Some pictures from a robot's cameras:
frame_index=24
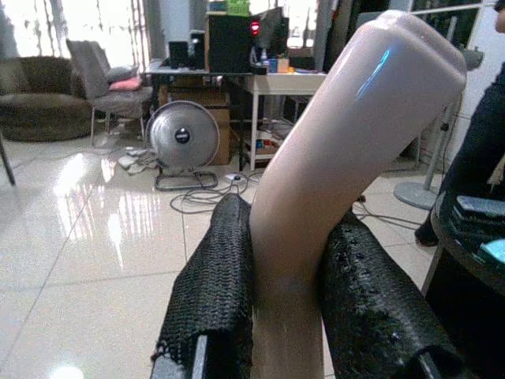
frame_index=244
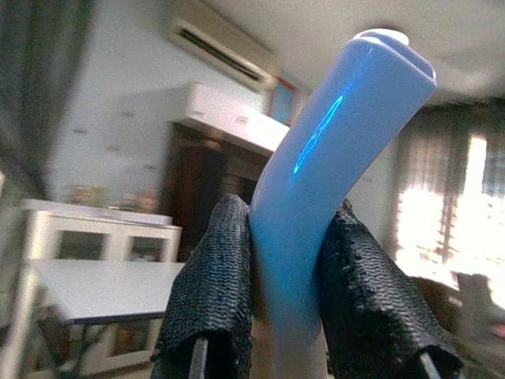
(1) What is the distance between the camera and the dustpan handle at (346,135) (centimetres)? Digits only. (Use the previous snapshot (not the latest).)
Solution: 6.8
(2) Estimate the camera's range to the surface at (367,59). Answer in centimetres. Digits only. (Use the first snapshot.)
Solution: 6.7
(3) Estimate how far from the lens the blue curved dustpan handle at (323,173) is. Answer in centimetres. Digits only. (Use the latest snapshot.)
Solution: 7.5
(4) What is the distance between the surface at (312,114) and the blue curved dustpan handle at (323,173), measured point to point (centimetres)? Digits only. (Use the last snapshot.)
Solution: 1.6
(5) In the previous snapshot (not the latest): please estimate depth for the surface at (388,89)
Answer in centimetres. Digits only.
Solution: 6.5
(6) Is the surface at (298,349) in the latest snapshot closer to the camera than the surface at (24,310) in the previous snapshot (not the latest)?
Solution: yes
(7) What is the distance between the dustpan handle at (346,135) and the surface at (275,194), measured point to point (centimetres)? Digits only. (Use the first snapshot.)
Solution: 2.0
